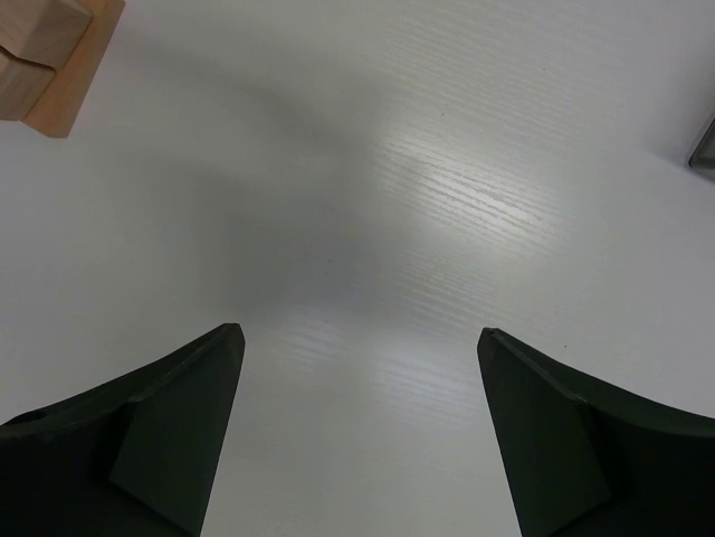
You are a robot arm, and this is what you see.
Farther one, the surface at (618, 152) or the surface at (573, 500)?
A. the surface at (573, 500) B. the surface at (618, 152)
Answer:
B.
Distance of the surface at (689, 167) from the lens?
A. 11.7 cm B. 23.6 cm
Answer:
B.
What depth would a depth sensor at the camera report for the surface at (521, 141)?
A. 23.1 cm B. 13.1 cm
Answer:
A.
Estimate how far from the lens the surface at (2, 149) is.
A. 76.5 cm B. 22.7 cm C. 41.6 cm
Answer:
B.
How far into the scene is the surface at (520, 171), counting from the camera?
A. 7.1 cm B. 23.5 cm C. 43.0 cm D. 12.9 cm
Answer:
B.
